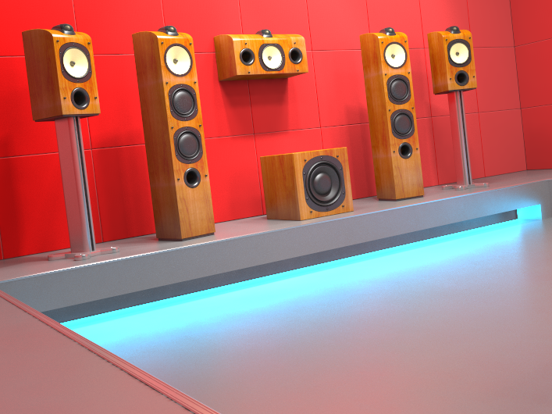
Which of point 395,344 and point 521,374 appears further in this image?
point 395,344

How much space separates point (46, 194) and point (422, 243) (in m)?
2.10

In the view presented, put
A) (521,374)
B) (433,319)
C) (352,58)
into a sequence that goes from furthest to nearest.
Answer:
(352,58) → (433,319) → (521,374)

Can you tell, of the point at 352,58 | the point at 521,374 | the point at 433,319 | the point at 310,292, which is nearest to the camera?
the point at 521,374

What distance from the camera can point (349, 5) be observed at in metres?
4.59

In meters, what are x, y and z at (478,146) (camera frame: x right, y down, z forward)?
(1.56, -0.46, 5.25)

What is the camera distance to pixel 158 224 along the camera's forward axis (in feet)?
11.5

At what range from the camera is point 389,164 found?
4.15m

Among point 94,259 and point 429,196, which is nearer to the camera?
point 94,259

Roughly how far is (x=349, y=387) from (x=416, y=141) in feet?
8.58

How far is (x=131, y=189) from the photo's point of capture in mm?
3814

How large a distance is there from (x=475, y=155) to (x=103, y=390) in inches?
175

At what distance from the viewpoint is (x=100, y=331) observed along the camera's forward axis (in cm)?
279

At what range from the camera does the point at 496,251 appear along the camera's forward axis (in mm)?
3502

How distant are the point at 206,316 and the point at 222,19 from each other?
6.60ft

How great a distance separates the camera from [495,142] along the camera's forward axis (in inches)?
210

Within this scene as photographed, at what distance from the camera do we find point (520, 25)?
5.39 m

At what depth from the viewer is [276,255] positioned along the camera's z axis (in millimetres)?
3377

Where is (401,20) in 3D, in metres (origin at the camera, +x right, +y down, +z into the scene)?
(0.89, -1.32, 4.83)

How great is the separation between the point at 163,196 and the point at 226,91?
97 centimetres

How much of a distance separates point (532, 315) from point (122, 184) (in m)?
2.32

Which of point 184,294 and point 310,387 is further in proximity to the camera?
point 184,294

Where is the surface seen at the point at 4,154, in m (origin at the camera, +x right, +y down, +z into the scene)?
(-1.35, -0.26, 3.47)
